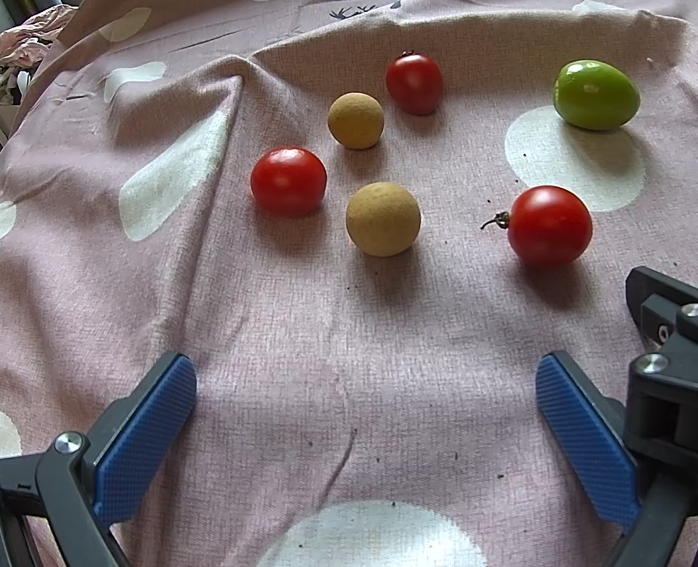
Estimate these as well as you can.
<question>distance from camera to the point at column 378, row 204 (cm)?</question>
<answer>About 13.2 cm</answer>
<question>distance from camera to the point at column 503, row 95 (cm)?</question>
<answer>About 17.9 cm</answer>
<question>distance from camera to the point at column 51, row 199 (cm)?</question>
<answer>About 20.4 cm</answer>
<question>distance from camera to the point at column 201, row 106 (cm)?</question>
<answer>About 17.8 cm</answer>
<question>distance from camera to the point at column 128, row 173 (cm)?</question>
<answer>About 18.2 cm</answer>
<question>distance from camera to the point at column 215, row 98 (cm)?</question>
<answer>About 17.4 cm</answer>
